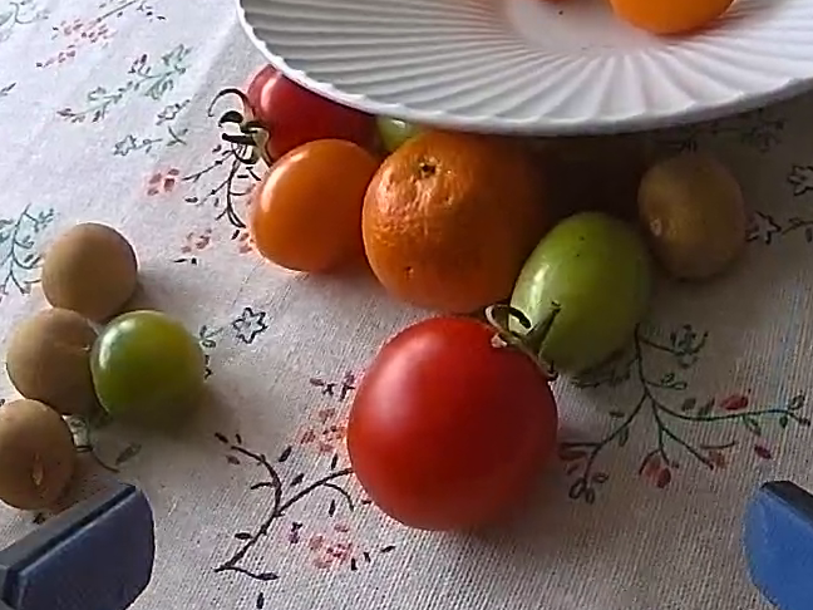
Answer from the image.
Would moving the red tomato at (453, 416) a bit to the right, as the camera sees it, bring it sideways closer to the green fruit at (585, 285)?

yes

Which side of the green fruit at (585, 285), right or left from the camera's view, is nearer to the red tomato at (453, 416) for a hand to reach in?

left

